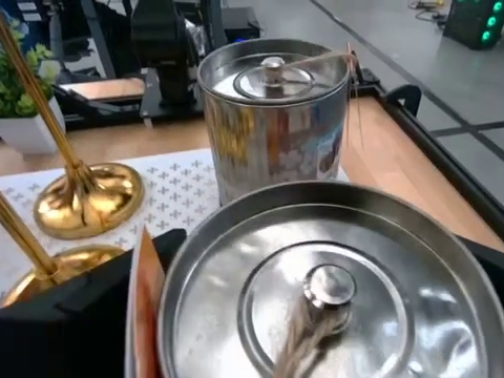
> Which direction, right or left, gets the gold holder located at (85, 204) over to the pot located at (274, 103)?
right
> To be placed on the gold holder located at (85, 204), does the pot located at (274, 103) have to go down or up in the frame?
down
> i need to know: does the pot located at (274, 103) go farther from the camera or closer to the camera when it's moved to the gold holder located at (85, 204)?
farther
